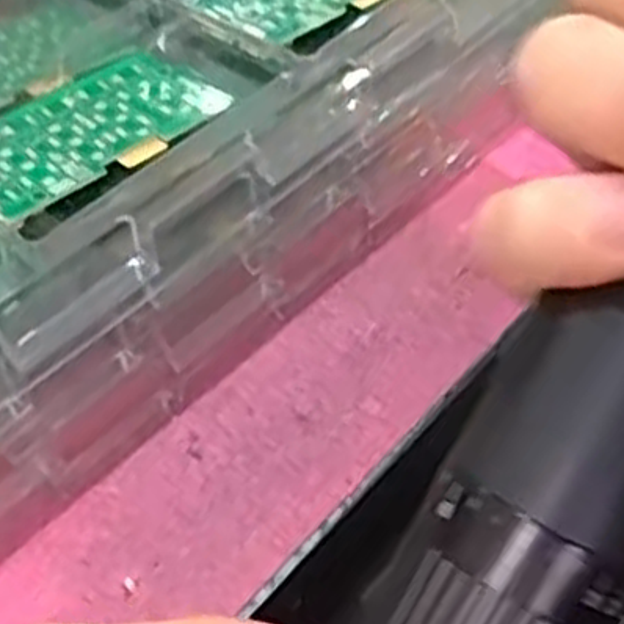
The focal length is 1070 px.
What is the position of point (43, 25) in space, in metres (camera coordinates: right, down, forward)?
(-0.104, -0.110, 0.421)

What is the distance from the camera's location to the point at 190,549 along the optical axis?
317 millimetres

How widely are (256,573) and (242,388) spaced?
2.79 inches

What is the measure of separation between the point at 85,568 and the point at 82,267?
9.1cm

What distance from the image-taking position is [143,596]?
30.6 cm

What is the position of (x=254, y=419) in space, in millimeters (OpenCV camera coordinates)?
(-19, 36, 351)

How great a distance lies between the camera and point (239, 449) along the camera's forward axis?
0.34 metres

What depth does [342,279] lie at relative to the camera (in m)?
0.40

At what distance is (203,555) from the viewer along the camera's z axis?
1.035 feet

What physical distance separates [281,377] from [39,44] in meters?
0.16

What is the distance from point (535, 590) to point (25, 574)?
7.94 inches

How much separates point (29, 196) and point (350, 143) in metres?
0.11

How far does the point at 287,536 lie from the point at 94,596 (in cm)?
6.0

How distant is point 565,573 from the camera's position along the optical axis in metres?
0.15

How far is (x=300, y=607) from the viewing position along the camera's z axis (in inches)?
11.01

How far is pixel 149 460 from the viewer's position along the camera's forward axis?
33.9 centimetres

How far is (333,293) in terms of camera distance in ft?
1.28

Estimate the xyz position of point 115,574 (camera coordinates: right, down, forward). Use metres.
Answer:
(-0.058, 0.078, 0.310)
